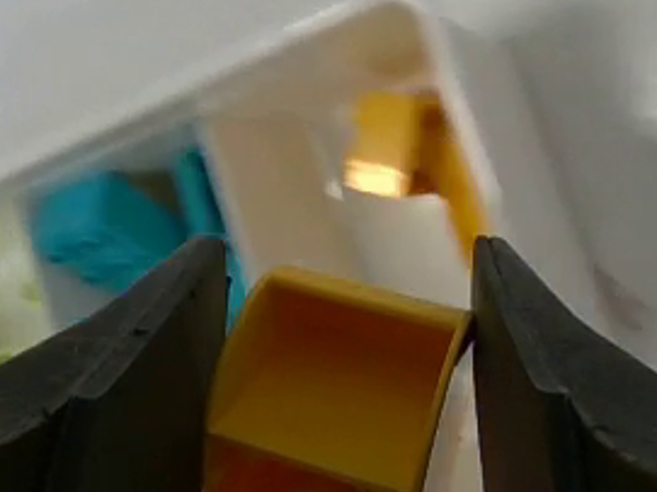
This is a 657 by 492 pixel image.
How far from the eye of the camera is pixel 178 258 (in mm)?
133

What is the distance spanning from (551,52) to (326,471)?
0.205 m

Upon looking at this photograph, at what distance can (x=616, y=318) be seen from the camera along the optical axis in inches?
11.80

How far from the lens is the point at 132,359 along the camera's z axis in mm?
99

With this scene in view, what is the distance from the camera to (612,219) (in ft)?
0.970

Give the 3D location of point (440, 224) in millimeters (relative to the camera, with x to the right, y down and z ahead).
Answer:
(38, -8, 321)

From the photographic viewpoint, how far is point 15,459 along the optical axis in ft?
0.235

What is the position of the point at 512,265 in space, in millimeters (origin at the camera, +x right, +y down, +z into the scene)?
(25, 2, 128)

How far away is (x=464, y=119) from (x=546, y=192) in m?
0.073

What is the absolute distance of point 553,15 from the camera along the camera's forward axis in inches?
11.62

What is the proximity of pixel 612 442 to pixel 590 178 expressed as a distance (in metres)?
0.236

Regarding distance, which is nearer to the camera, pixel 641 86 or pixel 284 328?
pixel 284 328

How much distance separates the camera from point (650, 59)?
0.926ft

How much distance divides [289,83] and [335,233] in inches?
2.76

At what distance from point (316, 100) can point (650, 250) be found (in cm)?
11.6

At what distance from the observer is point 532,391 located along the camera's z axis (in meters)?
0.089

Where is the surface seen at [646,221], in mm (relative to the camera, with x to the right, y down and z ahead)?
(98, -8, 291)

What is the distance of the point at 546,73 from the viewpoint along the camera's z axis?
0.982 feet

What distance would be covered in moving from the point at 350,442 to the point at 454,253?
0.636ft
